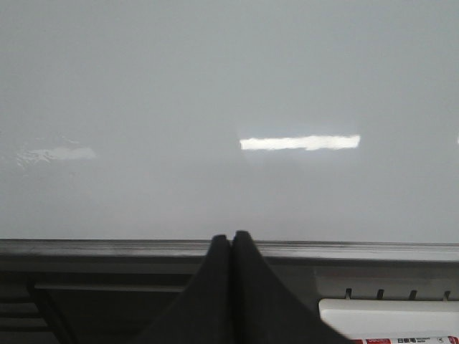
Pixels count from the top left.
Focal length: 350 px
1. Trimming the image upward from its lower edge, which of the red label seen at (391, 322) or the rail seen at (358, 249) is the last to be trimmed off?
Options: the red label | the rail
the rail
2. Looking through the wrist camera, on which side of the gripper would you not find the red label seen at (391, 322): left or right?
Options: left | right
left
